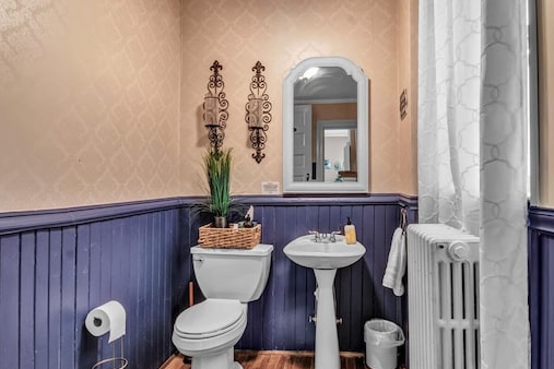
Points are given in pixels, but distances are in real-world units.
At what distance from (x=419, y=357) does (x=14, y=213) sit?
5.49 ft

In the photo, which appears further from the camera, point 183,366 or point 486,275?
point 183,366

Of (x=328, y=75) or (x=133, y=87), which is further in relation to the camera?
(x=328, y=75)

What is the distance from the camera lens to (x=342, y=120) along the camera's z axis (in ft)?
8.07

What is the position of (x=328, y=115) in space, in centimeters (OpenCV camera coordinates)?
(36, -49, 248)

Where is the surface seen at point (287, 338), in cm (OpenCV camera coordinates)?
(7, 108, 248)

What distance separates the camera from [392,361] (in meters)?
2.22

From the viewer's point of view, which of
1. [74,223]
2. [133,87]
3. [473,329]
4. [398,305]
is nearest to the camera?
[473,329]

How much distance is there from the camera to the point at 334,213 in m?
2.45

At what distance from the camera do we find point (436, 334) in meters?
1.28

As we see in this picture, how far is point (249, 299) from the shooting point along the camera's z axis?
220cm

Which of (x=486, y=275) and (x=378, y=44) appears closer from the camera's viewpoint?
(x=486, y=275)

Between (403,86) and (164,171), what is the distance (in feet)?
5.47

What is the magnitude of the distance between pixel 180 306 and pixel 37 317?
128 cm

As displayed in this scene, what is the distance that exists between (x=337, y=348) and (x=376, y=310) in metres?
0.41

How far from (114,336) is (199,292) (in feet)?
3.33

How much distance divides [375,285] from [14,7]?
2.40 m

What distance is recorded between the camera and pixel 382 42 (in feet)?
8.00

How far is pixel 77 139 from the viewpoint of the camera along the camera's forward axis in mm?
1575

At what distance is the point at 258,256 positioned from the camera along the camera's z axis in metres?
2.19

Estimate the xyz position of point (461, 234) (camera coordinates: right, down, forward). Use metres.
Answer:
(0.69, 0.18, 1.33)

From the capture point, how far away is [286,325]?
8.15ft

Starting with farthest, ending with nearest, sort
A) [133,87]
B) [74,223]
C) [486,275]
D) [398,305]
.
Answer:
[398,305] → [133,87] → [74,223] → [486,275]
